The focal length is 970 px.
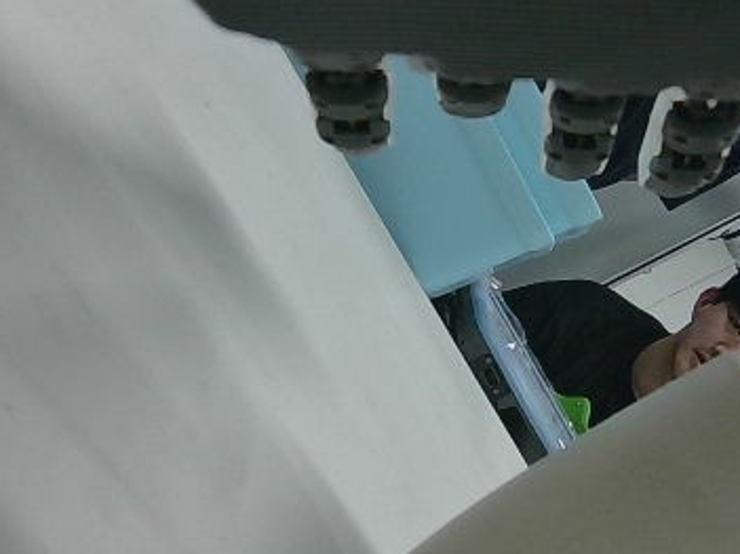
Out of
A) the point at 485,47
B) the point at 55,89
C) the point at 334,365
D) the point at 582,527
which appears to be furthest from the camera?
the point at 334,365

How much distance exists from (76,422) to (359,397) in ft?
0.526

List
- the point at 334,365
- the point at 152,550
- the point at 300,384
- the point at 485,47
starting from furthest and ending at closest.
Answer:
the point at 334,365 → the point at 300,384 → the point at 152,550 → the point at 485,47

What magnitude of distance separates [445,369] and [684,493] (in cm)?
33.8

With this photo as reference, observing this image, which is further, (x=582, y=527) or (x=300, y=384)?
(x=300, y=384)

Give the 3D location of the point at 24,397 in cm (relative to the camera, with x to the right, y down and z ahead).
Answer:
(-4.7, 1.7, 14.0)

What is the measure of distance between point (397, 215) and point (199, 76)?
0.902 ft

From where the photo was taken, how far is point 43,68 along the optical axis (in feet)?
0.669

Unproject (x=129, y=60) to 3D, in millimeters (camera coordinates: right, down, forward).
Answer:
(-60, -54, 257)

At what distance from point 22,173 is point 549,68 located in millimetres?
110

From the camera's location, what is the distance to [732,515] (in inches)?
6.31

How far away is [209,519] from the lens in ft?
0.559

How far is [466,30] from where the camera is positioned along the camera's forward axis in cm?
8.8

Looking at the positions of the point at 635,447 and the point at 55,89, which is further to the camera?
the point at 55,89

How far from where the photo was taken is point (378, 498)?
269 mm

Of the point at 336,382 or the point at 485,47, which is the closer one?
the point at 485,47

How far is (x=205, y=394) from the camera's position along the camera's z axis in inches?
7.70

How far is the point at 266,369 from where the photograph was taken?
0.236 m

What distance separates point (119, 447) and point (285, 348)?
105 mm

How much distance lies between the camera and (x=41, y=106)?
194mm

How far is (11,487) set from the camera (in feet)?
0.419

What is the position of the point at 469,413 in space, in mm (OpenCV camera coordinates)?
(51, 71, 500)
